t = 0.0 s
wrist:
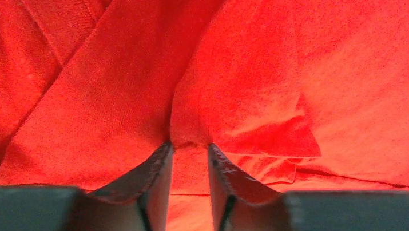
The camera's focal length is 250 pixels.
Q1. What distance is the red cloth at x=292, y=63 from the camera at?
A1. ~5.3 in.

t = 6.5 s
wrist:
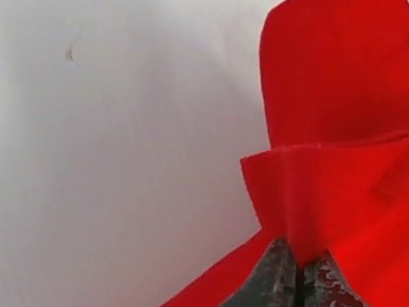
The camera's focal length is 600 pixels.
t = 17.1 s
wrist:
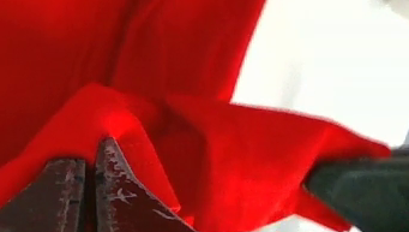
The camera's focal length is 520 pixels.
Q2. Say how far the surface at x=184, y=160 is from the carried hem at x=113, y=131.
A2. ~2.5 in.

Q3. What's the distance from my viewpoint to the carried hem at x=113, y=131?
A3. ~5.8 in.

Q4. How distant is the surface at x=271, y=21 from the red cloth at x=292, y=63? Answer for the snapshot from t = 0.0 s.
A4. ~1.1 in.

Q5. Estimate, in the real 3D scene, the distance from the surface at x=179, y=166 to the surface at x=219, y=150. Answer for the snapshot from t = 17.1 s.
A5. ~0.7 in.

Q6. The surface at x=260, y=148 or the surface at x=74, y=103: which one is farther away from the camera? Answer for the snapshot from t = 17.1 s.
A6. The surface at x=260, y=148.

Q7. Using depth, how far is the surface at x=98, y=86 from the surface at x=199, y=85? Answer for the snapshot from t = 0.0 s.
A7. ~2.0 in.

